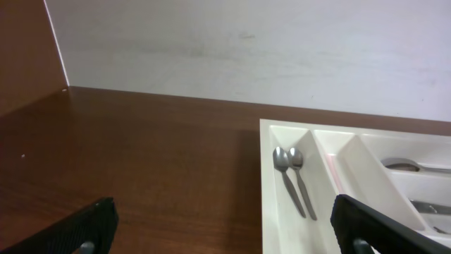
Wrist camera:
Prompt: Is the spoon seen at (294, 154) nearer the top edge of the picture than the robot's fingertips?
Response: Yes

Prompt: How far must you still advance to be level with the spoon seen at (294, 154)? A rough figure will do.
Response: 27 centimeters

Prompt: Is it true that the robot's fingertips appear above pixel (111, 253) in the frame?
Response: Yes

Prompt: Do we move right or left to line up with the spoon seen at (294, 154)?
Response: Right

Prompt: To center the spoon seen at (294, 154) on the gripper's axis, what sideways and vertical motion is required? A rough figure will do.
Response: 12 centimeters to the right, 15 centimeters down

